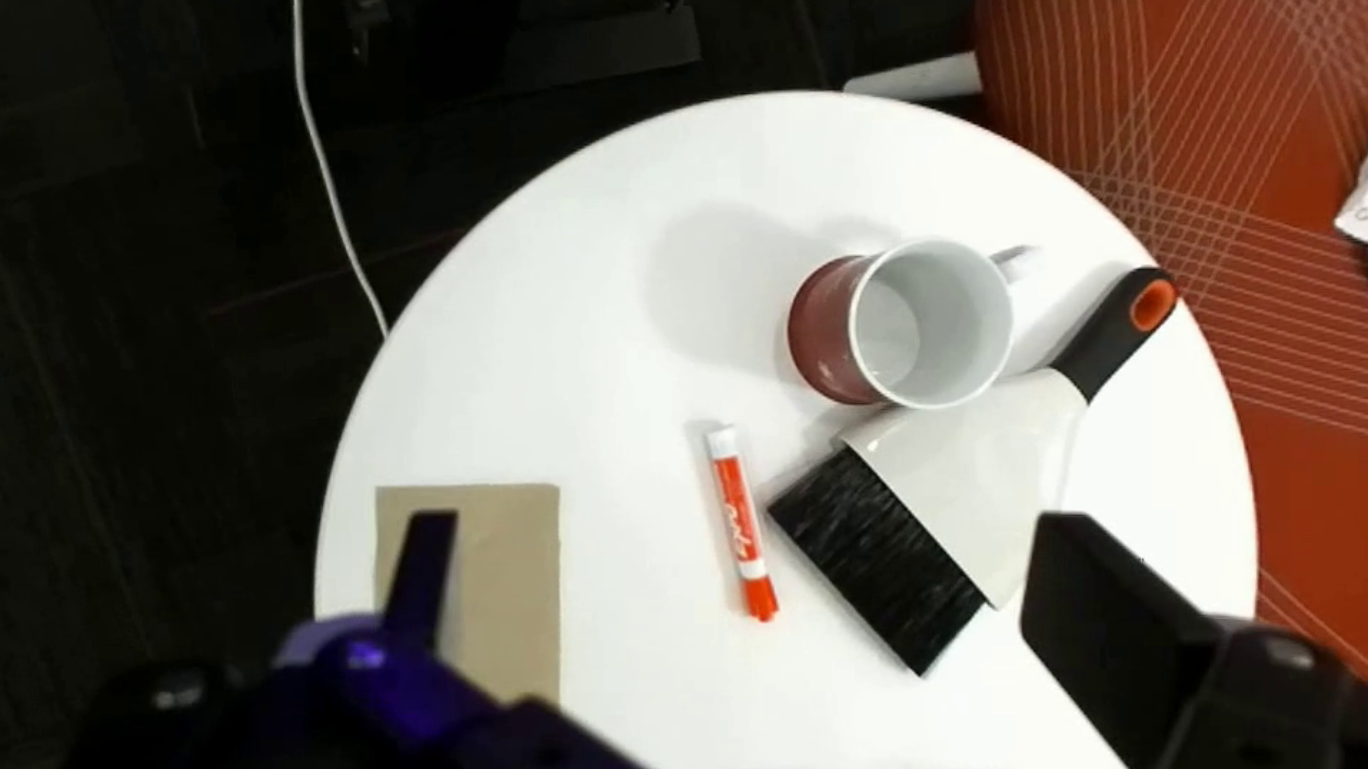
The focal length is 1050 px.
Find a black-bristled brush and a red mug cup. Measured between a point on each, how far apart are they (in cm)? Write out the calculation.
Black-bristled brush: pixel (912, 512), depth ≈ 62.5 cm
Red mug cup: pixel (899, 316), depth ≈ 63.9 cm
Difference across the image ≈ 11.8 cm
Depth difference = 63.9 - 62.5 = 1.4 cm
Total distance = √(difference across the image² + depth difference²) = √(11.8² + 1.4²) = 11.9 cm
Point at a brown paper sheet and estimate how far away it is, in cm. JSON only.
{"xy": [499, 631], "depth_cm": 61.8}
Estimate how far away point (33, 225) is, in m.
1.227
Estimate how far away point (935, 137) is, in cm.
64.3
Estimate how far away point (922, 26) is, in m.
1.417
